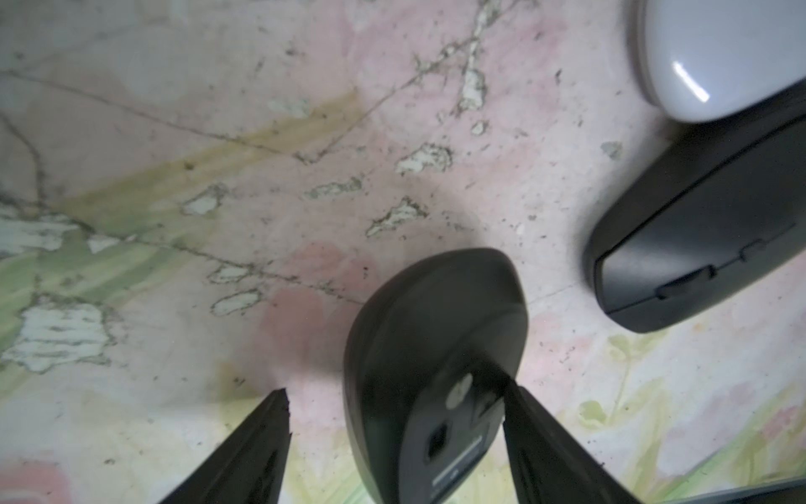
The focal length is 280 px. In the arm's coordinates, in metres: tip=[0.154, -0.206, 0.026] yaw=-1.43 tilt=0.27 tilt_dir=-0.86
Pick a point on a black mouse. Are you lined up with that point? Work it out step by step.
Black mouse: at (706, 223)
Going straight down, the gripper lands at: (387, 368)
Error right in the image ≈ 0.097 m
Error up in the image ≈ 0.056 m
Image right, in the arm's axes = (cos(yaw), sin(yaw)) = (cos(-1.43), sin(-1.43)) = (0.140, -0.990)
Image up, in the arm's axes = (-sin(yaw), cos(yaw)) = (0.990, 0.140)
Move = error right × image right + error up × image up = 0.097 × (0.140, -0.990) + 0.056 × (0.990, 0.140) = (0.069, -0.088) m
Target = tip + move = (0.154, -0.206) + (0.069, -0.088) = (0.223, -0.294) m
Distance to move = √(0.069² + (-0.088)²) = 0.112 m
Lined up (within 0.02 m)? 0.112 ≥ 0.02, so no
